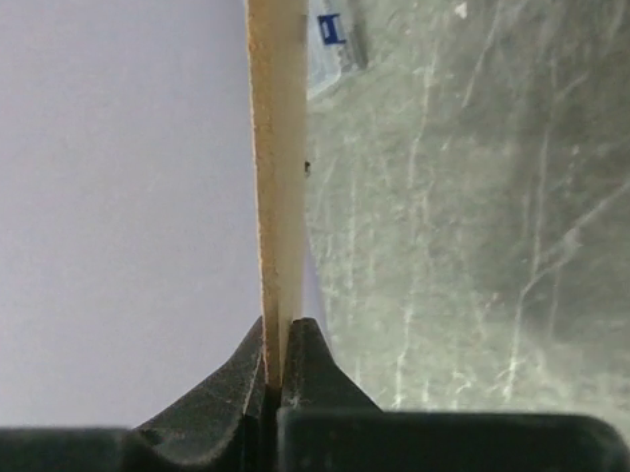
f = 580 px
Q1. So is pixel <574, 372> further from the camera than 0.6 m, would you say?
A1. no

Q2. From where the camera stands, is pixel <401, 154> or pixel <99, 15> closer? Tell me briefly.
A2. I'd say pixel <401, 154>.

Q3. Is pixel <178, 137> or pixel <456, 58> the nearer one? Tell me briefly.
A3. Pixel <456, 58> is closer.

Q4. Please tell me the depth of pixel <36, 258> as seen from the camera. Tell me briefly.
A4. The camera is 0.618 m from pixel <36, 258>.

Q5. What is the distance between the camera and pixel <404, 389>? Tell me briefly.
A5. About 0.632 m.

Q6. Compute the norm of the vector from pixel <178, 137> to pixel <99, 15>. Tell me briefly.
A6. Somewhere around 0.154 m.

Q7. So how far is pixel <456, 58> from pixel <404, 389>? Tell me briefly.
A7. My estimate is 0.357 m.

